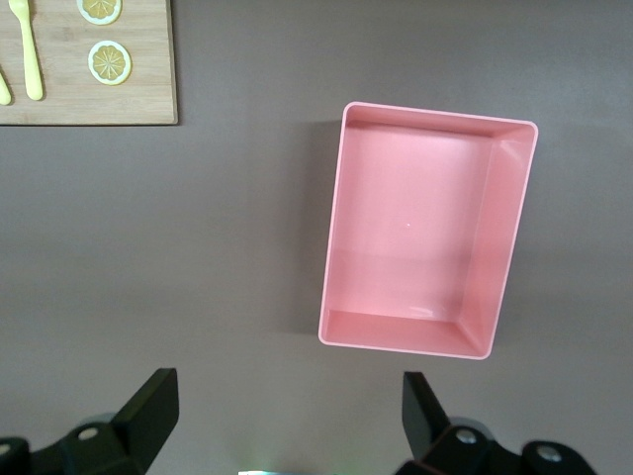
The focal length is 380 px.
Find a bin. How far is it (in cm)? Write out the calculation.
Position in the image: (510, 237)
Edges: (413, 352), (441, 111)
Size in pixels = √((441 − 413)² + (352 − 111)²) = 243 px
Physical size ≈ 32.5 cm
Distance = focal length × physical size ÷ size in pixels = 380 × 32.5 ÷ 243 = 50.8 cm
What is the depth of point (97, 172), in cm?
58.7
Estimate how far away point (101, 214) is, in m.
0.600
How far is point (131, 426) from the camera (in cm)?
11.4
